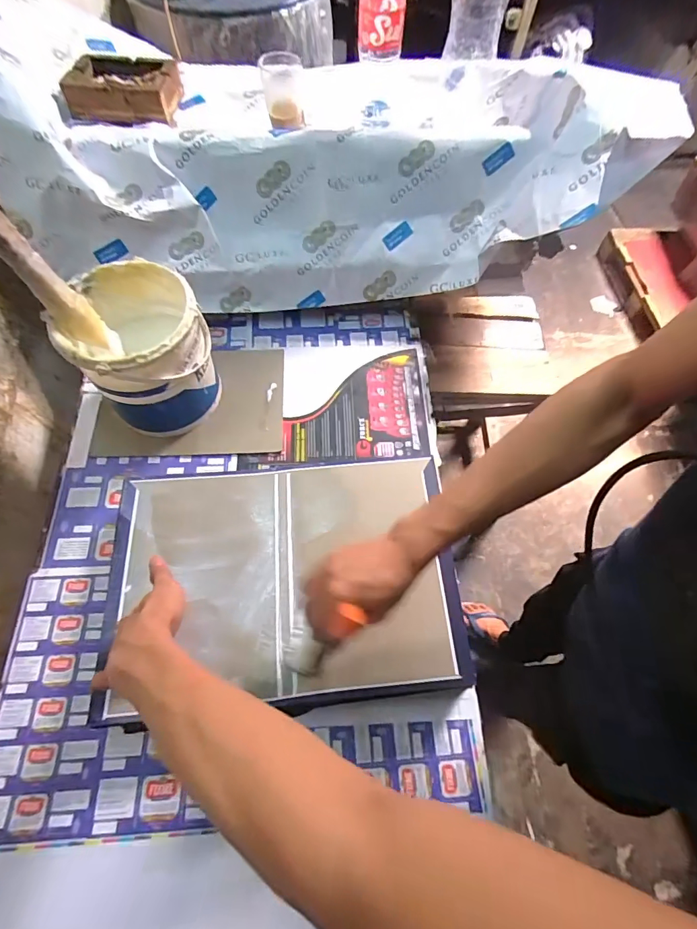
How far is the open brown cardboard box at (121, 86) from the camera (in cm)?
72.1
